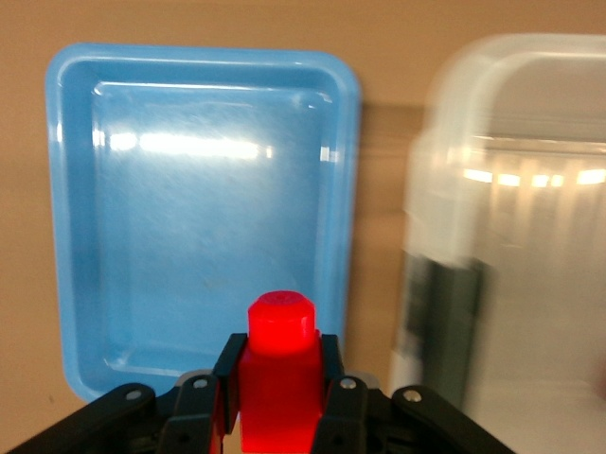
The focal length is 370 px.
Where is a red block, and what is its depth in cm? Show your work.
Position in the image: (279, 379)
Endpoints: (239, 372), (323, 372)
Apparent size = 323 - 239 = 84 px
Physical size ≈ 3.1 cm
Depth = focal length · physical size / apparent size = 370 · 3.1 / 84 = 13.7 cm
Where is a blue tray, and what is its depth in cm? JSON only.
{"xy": [204, 209], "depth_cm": 34.5}
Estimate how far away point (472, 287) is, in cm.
17.0
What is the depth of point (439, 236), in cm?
17.4
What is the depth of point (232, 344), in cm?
14.9
